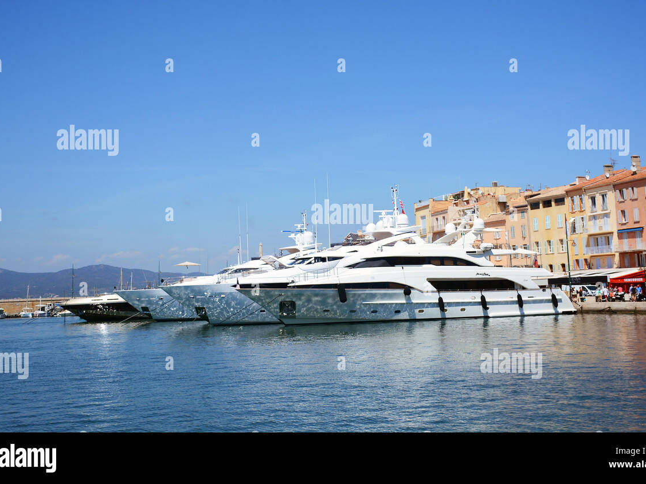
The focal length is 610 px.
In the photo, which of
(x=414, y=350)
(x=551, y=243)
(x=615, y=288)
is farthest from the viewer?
(x=551, y=243)

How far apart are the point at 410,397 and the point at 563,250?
44662 mm

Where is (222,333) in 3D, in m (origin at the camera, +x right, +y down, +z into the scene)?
(-5.72, 5.24, 34.92)

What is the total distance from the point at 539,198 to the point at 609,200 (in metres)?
7.32

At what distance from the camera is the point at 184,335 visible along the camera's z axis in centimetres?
3514

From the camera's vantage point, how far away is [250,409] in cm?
1480

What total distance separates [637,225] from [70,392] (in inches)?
1809

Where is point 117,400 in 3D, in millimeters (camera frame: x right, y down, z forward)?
(-5613, 4331, 16827)

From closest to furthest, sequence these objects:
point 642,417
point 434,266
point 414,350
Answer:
point 642,417, point 414,350, point 434,266

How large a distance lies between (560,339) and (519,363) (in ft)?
24.6

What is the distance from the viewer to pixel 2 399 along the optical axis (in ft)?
57.6

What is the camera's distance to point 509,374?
18.0 m

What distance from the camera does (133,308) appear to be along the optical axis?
5541 centimetres

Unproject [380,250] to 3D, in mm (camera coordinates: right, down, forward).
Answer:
(3518, 523, 36813)

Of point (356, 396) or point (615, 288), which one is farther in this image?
point (615, 288)

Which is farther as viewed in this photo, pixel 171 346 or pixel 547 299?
pixel 547 299

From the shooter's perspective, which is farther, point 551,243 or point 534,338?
point 551,243

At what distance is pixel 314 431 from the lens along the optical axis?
498 inches

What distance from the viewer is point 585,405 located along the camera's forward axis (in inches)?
543

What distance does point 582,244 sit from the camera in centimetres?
5388

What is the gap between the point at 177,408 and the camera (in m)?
15.3

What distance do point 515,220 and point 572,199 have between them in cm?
722
